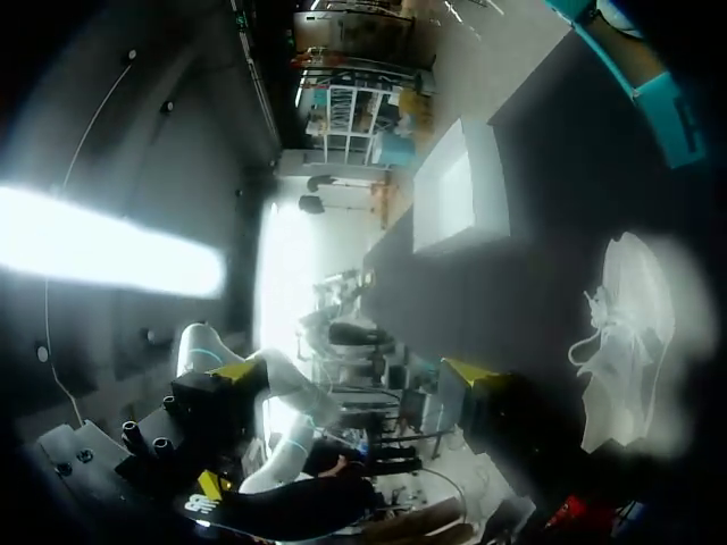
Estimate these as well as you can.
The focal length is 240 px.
Q1. Estimate the distance between the camera and the spot at pixel x=336, y=181.
A1. 15.2ft

Q2. If you stretched a string from the spot at pixel x=180, y=308 straight to the spot at pixel x=287, y=178, how long would it be?
A2. 11.0ft

Q3. If I'm looking through this camera, how far away is the spot at pixel x=315, y=183?
A3. 15.0ft

Q4. At what distance from the camera does the spot at pixel x=180, y=308 appear?
A4. 8.1ft

Q5. How far does the spot at pixel x=301, y=122 lie from the point of view of this shot?
A5. 14.9ft

Q6. What's the camera depth reading for the spot at pixel x=401, y=185?
A6. 13.3ft

